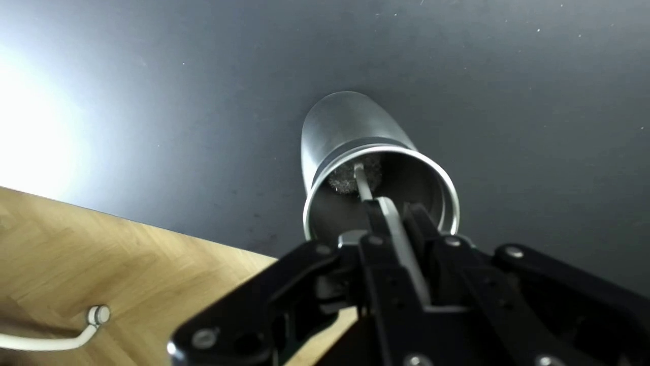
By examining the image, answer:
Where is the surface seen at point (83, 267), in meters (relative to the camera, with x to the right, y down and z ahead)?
(-0.839, 0.283, 1.281)

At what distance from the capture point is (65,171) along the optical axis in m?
0.42

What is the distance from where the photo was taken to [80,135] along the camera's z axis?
0.41m

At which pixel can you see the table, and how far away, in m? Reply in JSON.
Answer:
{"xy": [213, 153], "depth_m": 0.421}

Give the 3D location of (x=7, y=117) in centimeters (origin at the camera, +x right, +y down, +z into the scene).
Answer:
(-34.4, -7.2, 40.1)

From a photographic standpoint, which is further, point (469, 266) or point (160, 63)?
point (160, 63)

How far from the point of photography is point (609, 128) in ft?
1.40

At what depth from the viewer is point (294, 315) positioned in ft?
0.35

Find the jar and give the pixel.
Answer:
[348, 119]

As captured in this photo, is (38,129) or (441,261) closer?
(441,261)

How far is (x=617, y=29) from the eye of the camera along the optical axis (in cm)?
39.3

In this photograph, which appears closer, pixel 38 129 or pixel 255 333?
pixel 255 333

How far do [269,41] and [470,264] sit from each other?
1.111 ft

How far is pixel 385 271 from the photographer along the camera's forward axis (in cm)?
10.3

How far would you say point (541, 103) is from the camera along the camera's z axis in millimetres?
415

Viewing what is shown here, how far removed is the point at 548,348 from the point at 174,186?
1.384 feet

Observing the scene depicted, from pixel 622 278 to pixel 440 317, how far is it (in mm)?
549

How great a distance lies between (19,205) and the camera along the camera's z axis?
1.21 m

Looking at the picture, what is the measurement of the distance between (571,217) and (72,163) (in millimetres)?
594

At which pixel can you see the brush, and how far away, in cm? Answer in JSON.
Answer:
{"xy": [392, 219], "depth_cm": 15.4}
